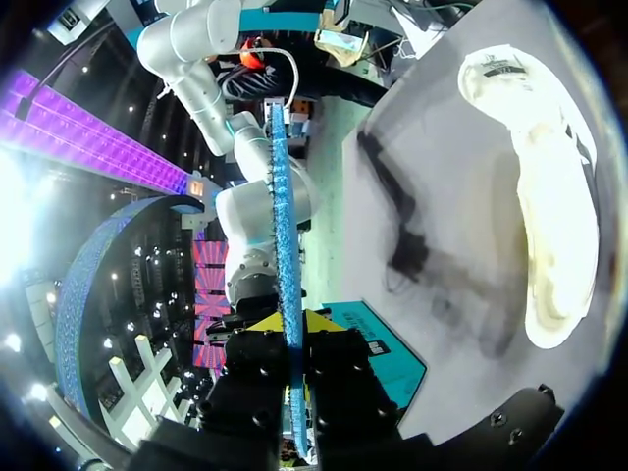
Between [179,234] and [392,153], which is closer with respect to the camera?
[392,153]

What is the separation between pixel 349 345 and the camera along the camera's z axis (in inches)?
2.90

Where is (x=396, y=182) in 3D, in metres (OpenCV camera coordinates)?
(0.214, -0.126, 0.450)

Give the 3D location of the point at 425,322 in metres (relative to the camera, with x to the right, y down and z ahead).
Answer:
(0.230, 0.170, 0.330)

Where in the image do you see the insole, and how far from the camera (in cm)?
[280,196], 7.9 cm

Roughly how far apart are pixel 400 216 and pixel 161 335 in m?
6.514

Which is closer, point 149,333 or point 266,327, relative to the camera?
point 266,327

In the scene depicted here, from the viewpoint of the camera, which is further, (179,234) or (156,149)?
(179,234)

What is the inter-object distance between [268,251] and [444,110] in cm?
39.4

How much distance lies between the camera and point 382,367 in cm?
32.2

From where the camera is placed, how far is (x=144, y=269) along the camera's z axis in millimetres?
4121

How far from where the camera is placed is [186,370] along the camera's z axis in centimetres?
496.5

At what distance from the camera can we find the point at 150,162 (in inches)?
145.29

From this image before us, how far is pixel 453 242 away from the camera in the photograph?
27.7 cm

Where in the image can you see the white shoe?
(549, 217)

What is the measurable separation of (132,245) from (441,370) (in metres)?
5.636

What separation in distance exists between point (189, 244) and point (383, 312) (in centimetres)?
675.7

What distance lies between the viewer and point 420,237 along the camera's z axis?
1.213 feet

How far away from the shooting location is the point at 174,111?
14.269 ft
